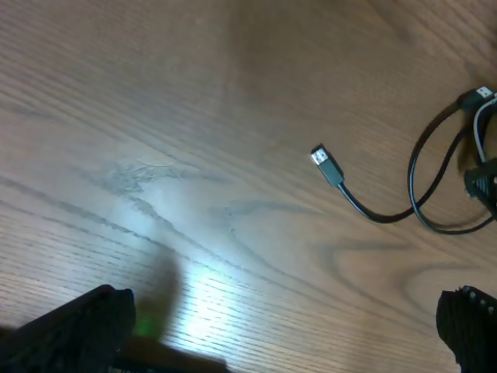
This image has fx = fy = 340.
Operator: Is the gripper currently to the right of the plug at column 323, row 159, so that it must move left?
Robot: no
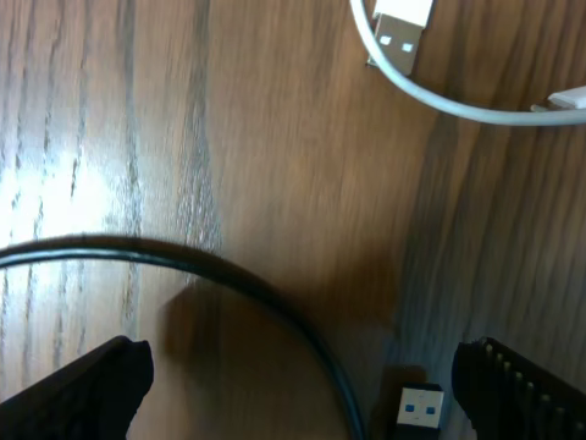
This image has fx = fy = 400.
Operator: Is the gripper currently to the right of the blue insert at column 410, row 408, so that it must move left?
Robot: no
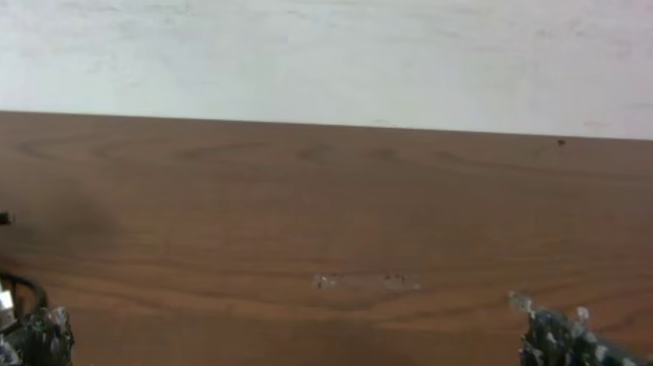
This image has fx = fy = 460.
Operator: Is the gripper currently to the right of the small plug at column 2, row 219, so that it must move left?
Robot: yes
